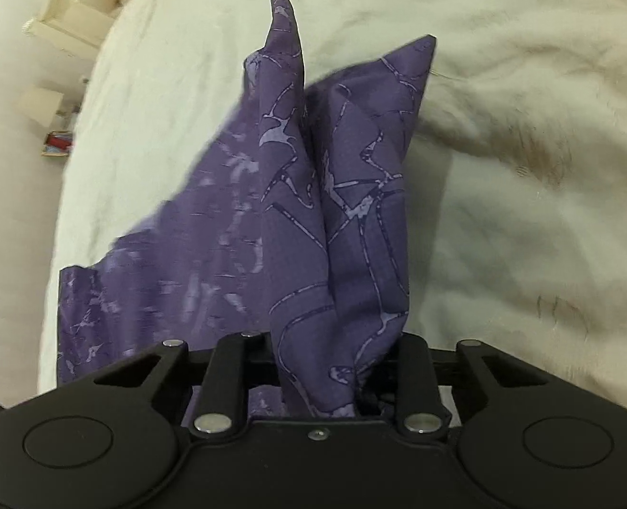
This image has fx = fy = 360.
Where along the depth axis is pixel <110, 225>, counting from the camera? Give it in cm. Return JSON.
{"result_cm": 58}
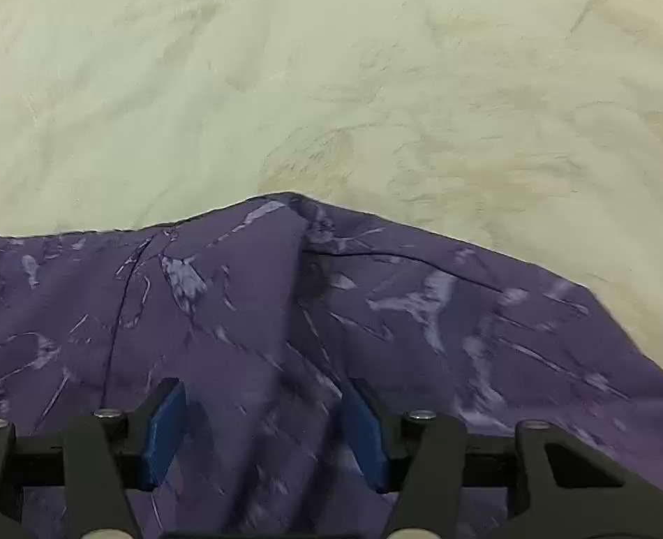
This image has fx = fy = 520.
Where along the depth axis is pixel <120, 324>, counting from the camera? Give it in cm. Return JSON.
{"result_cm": 15}
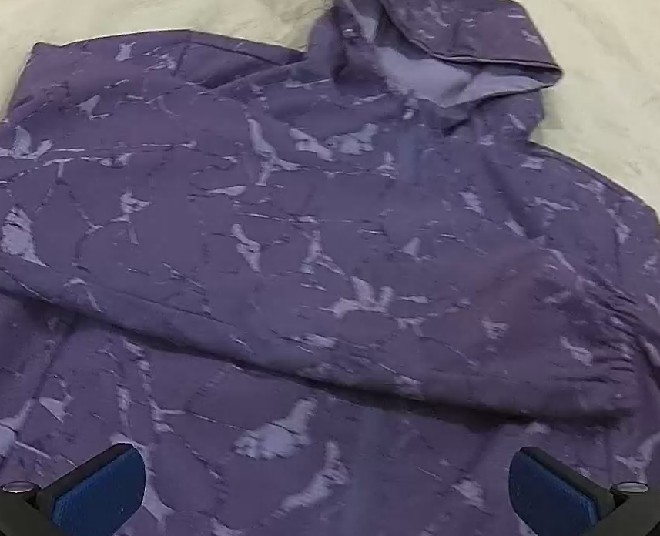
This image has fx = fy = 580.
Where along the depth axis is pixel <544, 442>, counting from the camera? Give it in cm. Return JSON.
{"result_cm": 26}
